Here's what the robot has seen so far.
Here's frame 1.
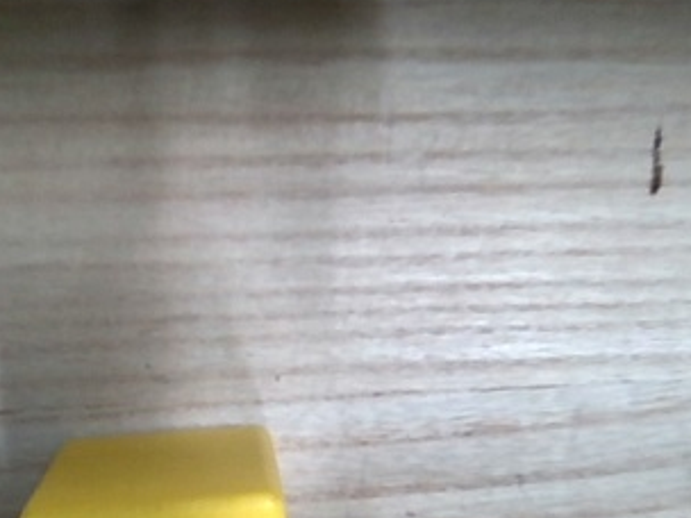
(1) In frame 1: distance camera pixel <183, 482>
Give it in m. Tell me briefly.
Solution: Roughly 0.163m.
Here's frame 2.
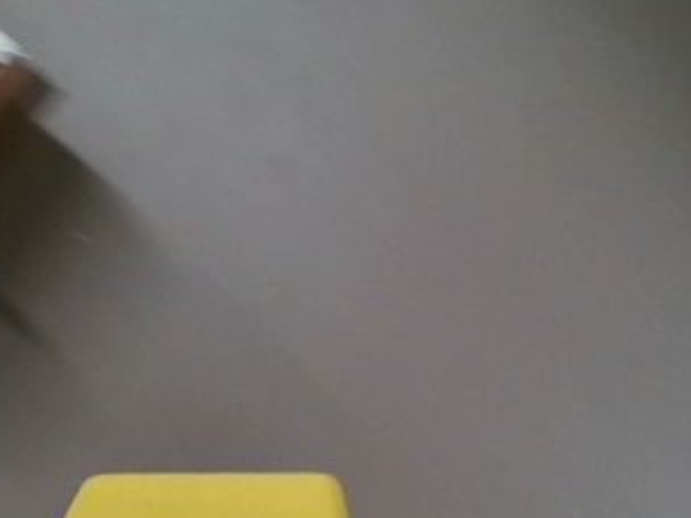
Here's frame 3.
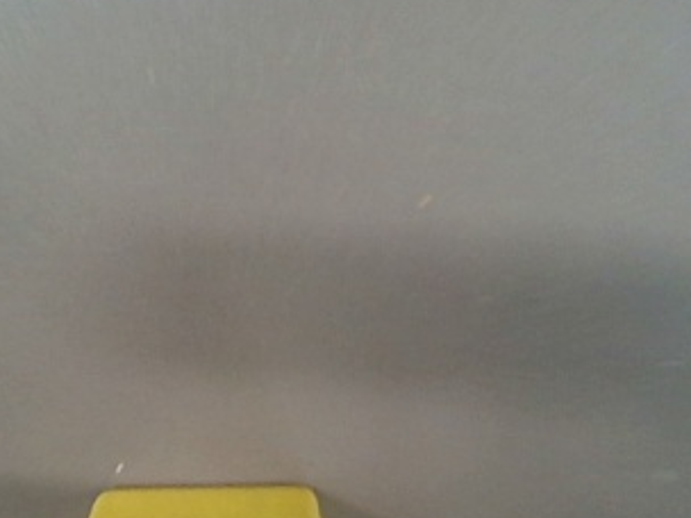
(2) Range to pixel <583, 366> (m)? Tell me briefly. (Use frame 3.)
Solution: Looks like 0.203m.
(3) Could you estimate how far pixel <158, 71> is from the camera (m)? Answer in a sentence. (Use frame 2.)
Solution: I'd say 0.510m.
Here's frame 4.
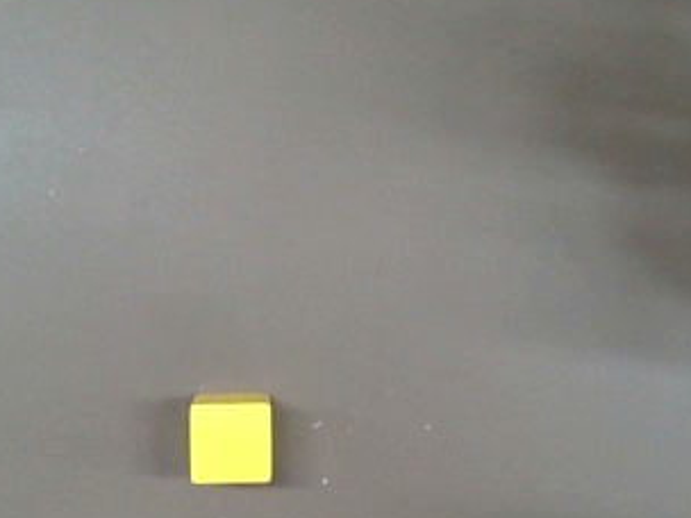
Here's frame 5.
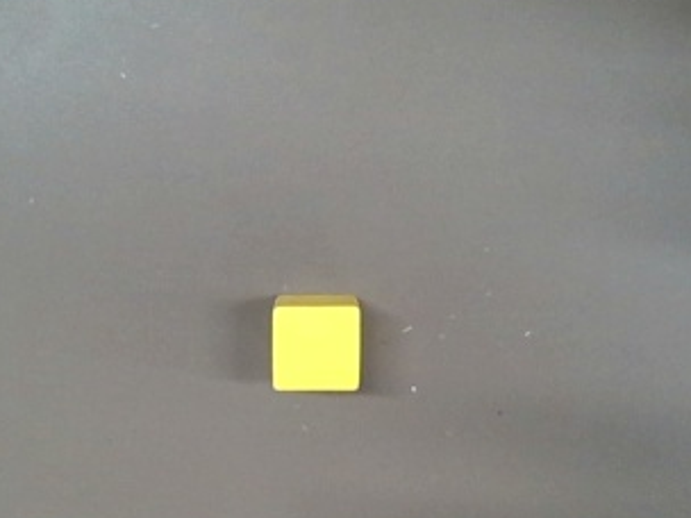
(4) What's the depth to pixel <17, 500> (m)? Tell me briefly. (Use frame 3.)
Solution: Around 0.195m.
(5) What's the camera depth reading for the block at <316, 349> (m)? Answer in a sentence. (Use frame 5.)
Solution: The depth is 0.505m.
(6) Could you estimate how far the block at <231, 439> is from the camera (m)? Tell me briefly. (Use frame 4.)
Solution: 0.531m from the camera.
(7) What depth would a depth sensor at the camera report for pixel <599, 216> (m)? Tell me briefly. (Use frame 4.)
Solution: 0.605m or so.
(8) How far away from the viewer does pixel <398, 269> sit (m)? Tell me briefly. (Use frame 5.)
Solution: Roughly 0.551m from the viewpoint.
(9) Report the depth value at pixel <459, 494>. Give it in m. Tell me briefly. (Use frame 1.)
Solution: 0.206m or so.
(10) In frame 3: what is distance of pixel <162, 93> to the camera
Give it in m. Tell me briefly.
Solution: 0.184m or so.
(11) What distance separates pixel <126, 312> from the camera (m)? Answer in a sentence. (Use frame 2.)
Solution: I'd say 0.503m.
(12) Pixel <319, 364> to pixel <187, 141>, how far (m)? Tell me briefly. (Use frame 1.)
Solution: 0.058m
